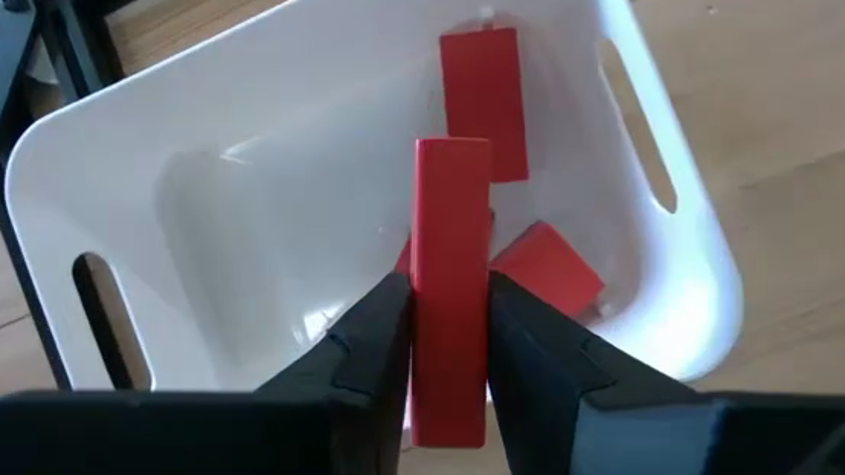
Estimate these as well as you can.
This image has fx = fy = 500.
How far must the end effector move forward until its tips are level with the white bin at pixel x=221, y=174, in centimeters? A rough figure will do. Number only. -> 12
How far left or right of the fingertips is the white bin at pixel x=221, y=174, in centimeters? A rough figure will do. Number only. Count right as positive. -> -10
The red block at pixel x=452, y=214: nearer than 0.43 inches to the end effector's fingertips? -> No
